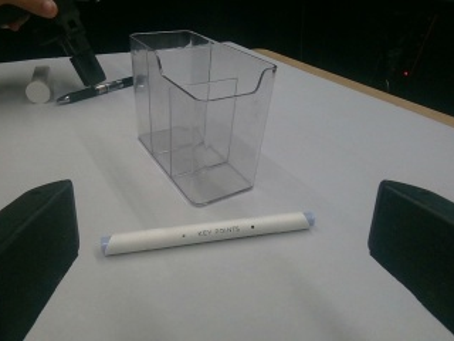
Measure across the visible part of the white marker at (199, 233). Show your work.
Physical size: about 14.4 cm
Edges: (101, 246), (312, 219)
Size in pixels = sqrt((312 - 101)^2 + (246 - 219)^2) = 213 px
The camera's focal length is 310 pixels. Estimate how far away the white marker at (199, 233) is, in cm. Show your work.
Distance from the camera = focal length * physical size / size in pixels = 310 * 14.4 / 213 = 21.0 cm
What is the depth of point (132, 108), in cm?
37.9
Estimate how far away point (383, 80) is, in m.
1.741
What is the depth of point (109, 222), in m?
0.219
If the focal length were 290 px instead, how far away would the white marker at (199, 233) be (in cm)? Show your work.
Distance from the camera = focal length * physical size / size in pixels = 290 * 14.4 / 213 = 19.6 cm
